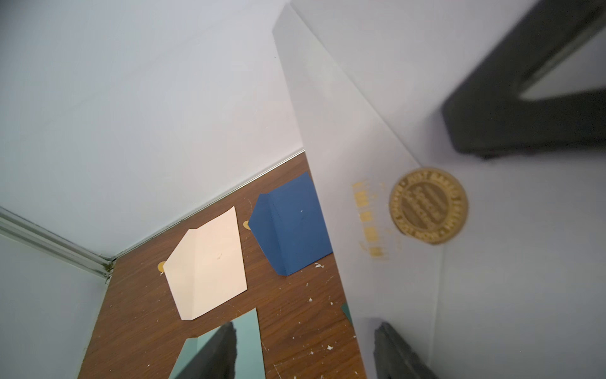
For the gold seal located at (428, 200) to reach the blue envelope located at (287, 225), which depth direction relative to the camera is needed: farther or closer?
farther
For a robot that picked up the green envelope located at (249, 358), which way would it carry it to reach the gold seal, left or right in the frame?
right
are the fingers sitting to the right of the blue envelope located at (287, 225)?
yep
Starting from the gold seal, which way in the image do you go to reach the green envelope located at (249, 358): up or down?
down
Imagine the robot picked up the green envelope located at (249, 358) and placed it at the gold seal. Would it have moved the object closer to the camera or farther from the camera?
closer
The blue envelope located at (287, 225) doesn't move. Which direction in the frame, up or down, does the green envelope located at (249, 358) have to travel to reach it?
up
